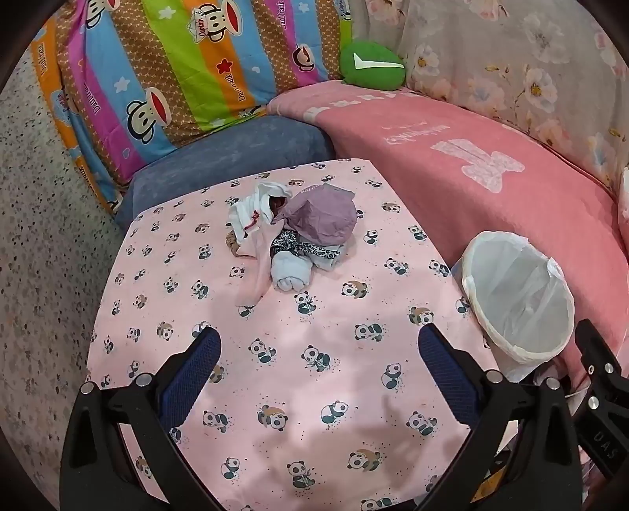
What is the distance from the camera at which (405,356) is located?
26.6 cm

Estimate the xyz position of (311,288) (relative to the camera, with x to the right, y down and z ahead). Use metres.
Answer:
(-0.012, 0.044, 0.342)

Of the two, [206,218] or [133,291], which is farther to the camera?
[206,218]

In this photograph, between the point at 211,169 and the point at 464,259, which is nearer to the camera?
the point at 464,259

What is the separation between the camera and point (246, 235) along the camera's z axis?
0.390 meters

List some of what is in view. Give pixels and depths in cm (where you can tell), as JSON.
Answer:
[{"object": "crumpled purple wrapper", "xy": [324, 214], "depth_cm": 30.8}, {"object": "striped cartoon quilt", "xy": [177, 70]}]

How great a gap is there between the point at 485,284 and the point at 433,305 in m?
0.247

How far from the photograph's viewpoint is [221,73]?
694 mm

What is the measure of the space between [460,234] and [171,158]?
992mm

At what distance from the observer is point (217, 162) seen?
0.672 m

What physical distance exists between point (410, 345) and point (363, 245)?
17.8 centimetres

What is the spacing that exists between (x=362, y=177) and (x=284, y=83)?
774mm

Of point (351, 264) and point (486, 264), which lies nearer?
point (351, 264)

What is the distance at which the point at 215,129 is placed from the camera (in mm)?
868

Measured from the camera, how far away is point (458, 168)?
1.477ft

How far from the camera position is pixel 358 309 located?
1.033ft

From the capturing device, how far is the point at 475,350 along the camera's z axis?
0.253 m

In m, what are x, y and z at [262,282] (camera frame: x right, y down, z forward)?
(-0.081, 0.034, 0.334)
